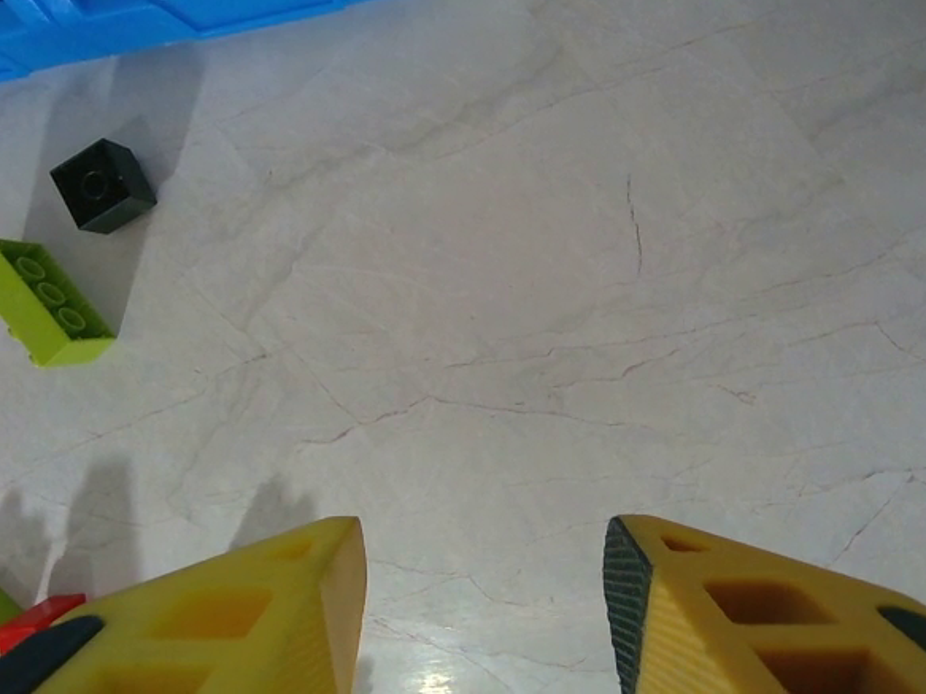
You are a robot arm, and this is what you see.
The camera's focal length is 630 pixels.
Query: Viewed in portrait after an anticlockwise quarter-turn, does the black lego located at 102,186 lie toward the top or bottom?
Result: bottom
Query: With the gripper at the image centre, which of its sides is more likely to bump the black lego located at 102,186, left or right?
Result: left
